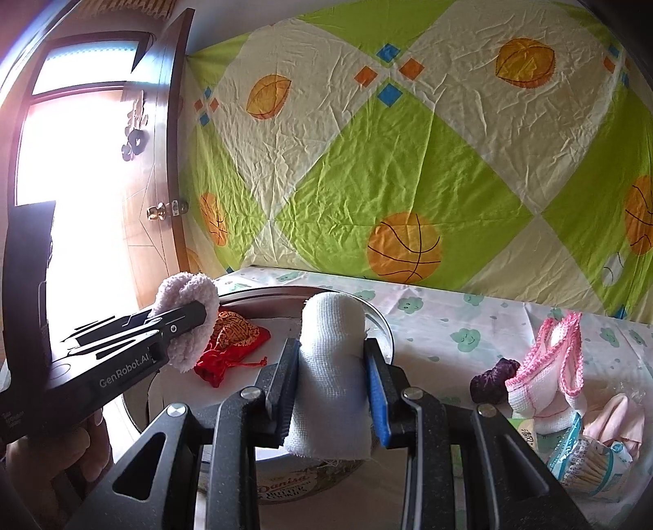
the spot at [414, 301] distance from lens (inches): 17.1
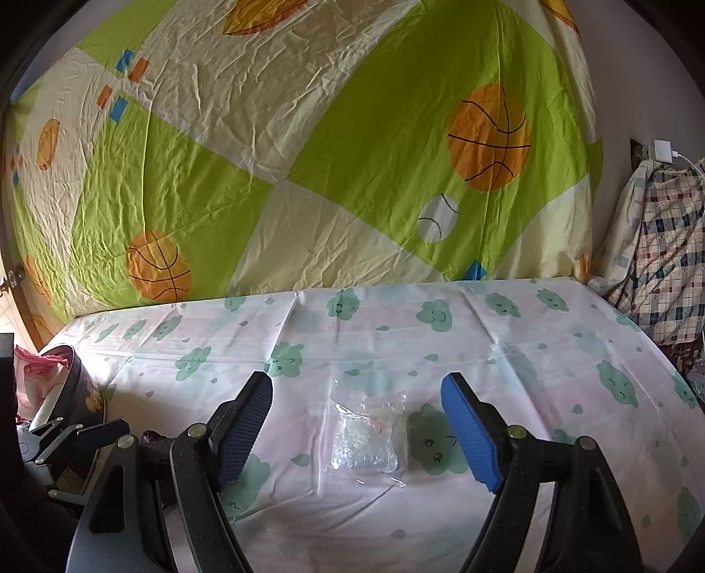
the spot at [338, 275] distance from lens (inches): 16.0
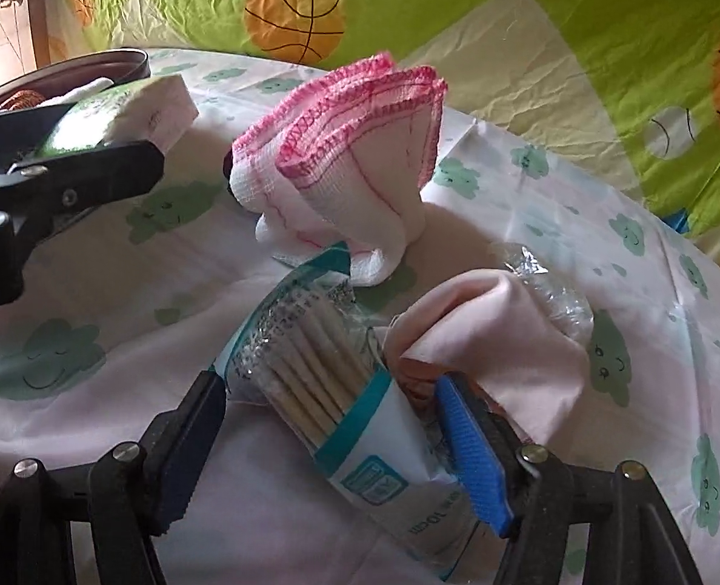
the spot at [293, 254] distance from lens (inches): 7.0
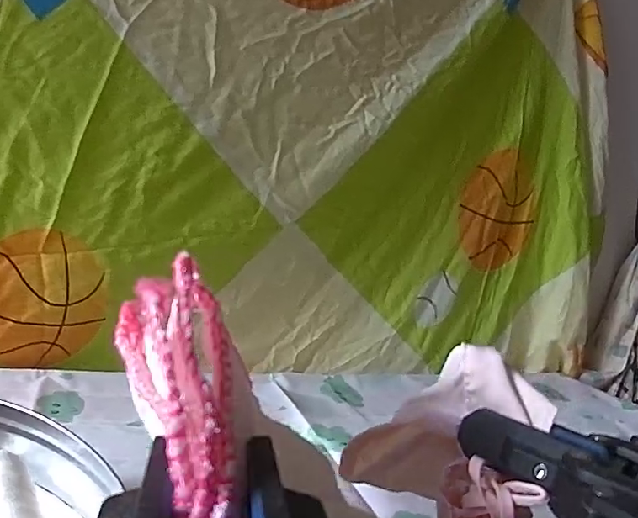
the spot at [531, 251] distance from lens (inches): 26.7
